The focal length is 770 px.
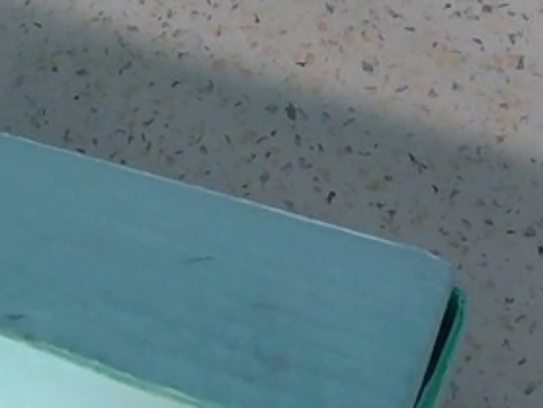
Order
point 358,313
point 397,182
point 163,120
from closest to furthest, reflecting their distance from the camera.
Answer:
1. point 358,313
2. point 397,182
3. point 163,120

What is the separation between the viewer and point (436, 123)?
21.8 centimetres

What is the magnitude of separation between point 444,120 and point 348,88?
1.18 inches

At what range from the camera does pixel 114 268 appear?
96 mm

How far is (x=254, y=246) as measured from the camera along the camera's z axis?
3.94 inches

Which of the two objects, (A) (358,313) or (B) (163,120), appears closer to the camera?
(A) (358,313)

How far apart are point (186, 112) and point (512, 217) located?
10.1 cm

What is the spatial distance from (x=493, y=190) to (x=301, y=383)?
0.459 feet

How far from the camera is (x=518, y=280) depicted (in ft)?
0.652

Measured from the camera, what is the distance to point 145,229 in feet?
0.335

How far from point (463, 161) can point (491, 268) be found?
32mm

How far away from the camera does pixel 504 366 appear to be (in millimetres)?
192

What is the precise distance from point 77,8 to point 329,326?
193 mm

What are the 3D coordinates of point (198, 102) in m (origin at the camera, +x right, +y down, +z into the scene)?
(-0.021, -0.030, 0.235)

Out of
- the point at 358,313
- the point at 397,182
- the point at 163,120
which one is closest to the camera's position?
the point at 358,313

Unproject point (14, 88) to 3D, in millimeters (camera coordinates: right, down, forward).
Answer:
(-78, -35, 248)

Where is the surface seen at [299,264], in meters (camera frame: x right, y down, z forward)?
(0.004, 0.008, 0.098)

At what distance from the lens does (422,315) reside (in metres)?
0.092

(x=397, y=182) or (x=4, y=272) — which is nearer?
(x=4, y=272)

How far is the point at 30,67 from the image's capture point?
249 mm

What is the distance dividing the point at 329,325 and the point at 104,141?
0.522 feet

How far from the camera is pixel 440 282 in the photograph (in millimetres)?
96
